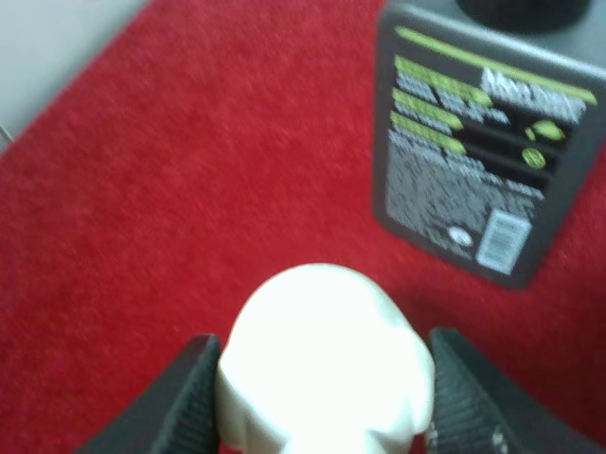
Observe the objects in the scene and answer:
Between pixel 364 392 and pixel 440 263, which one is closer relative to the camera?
pixel 364 392

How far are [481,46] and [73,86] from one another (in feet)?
0.696

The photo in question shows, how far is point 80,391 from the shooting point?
199 millimetres

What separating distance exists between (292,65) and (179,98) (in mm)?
56

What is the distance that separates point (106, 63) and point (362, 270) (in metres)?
0.171

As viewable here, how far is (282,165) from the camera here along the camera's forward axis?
0.810 ft

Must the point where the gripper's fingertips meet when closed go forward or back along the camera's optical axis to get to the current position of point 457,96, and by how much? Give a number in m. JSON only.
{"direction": "forward", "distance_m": 0.028}

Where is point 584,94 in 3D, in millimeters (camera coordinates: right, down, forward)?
(63, -31, 132)

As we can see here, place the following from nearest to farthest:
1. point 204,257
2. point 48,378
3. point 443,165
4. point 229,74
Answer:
1. point 443,165
2. point 48,378
3. point 204,257
4. point 229,74

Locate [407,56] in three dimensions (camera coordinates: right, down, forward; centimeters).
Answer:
(2.6, -4.6, 15.2)

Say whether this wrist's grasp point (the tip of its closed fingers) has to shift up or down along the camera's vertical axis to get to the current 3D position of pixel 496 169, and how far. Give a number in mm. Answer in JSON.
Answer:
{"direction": "up", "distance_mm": 47}

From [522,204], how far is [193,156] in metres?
0.143

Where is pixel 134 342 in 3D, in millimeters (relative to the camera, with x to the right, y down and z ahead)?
(-62, 40, 207)

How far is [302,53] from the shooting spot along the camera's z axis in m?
0.284

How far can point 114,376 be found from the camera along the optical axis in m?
0.201

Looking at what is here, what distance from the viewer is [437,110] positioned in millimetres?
160

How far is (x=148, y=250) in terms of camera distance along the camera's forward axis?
228 millimetres

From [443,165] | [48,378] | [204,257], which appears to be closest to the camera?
[443,165]

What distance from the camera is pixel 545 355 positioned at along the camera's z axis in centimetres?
19.6

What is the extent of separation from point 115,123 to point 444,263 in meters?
0.161

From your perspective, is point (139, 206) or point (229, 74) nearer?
point (139, 206)

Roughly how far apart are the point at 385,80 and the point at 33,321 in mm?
154

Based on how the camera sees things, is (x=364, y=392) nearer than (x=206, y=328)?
Yes

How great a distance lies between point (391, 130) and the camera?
178mm

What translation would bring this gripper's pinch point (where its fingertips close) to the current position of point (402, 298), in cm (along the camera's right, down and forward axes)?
(3.1, -0.5, 8.6)

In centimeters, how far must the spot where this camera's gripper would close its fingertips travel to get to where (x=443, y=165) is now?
8.2

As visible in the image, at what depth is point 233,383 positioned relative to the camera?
103 mm
